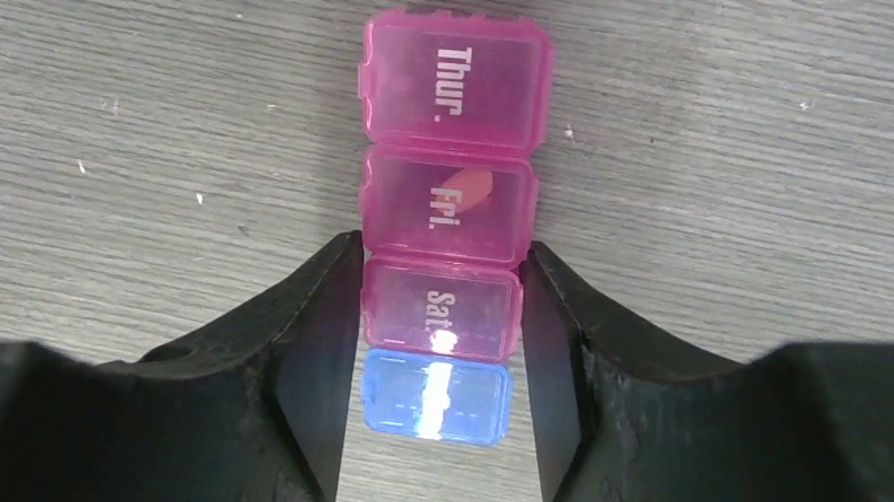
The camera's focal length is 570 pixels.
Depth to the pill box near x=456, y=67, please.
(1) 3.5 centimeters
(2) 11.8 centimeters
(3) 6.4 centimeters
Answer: 2
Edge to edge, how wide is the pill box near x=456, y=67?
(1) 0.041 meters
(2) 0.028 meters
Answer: 2
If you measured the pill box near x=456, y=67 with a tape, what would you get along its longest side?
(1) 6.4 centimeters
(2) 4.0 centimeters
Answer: 2
